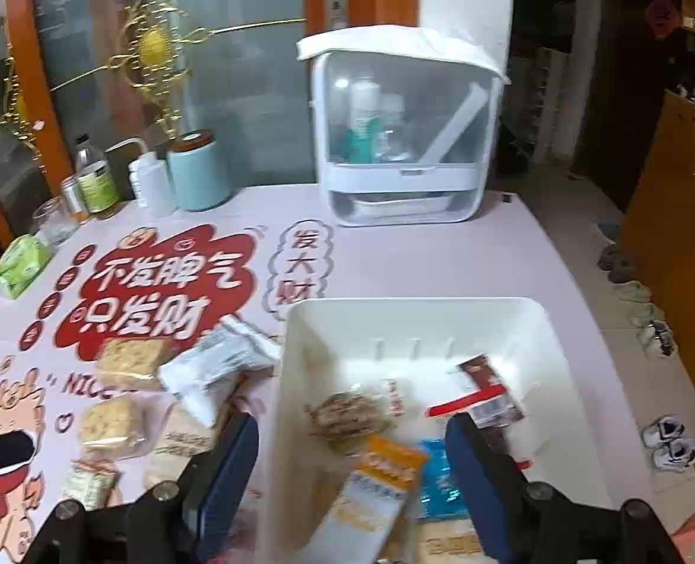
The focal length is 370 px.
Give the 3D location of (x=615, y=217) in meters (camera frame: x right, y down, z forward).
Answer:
(1.957, -0.535, 2.112)

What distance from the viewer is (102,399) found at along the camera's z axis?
0.343 metres

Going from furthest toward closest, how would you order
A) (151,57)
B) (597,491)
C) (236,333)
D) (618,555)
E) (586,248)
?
(586,248), (151,57), (236,333), (597,491), (618,555)

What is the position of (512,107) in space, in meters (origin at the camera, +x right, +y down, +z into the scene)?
(1.320, -1.459, 2.498)

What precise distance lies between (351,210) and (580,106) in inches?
118.82

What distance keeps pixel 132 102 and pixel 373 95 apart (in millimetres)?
522

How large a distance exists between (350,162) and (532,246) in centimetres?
31.9

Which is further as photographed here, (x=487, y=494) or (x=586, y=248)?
(x=586, y=248)

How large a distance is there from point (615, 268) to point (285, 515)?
2.017 m

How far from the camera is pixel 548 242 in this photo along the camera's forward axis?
55.1cm

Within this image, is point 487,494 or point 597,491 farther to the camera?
point 597,491

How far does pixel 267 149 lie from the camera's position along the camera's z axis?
2.307 feet

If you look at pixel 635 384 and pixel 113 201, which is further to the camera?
pixel 635 384

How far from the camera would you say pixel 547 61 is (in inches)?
85.70

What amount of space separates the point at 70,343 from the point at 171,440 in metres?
0.269

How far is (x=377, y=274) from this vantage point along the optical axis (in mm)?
490

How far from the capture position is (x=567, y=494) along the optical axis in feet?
0.724

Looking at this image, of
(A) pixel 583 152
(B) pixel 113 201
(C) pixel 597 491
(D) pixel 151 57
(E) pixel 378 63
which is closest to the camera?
(C) pixel 597 491

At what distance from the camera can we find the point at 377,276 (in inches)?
19.21

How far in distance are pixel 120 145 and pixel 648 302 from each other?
2.143 metres

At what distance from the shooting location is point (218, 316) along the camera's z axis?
0.440 metres

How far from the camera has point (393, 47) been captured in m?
0.404

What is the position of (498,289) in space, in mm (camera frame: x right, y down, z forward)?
(205, 6, 466)
